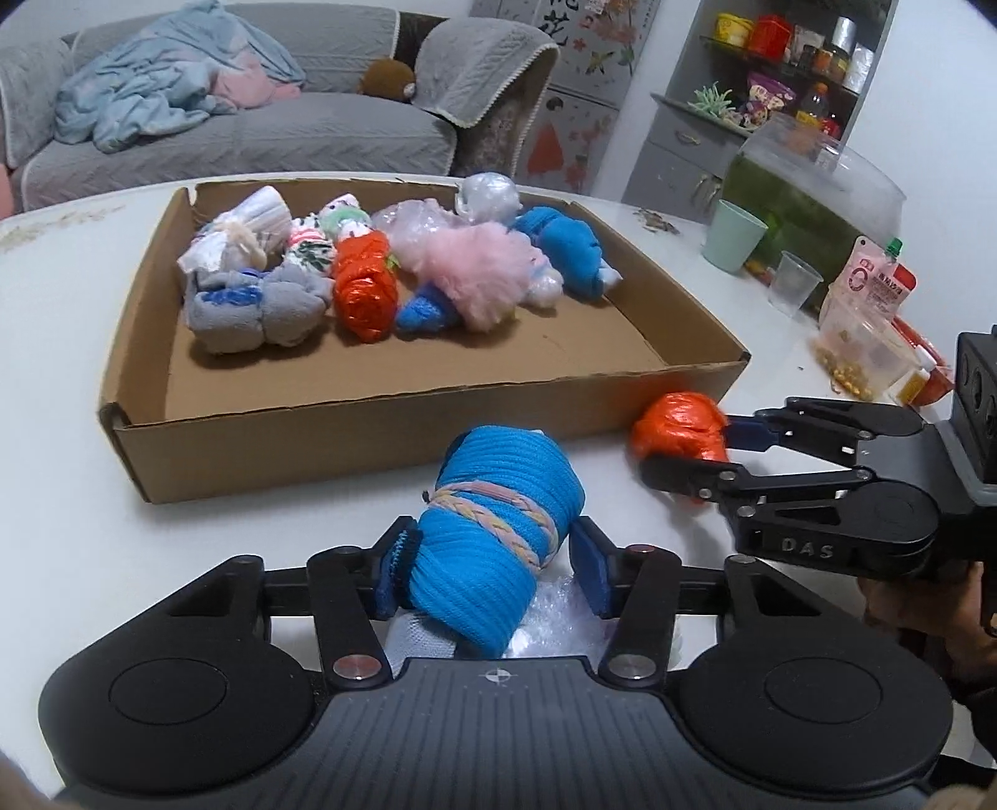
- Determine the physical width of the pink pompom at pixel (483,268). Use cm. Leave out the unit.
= 5.8
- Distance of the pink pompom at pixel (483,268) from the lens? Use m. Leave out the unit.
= 0.235
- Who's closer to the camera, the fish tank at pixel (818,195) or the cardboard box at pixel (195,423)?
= cardboard box
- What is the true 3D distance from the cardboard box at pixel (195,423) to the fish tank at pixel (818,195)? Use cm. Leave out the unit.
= 69.4
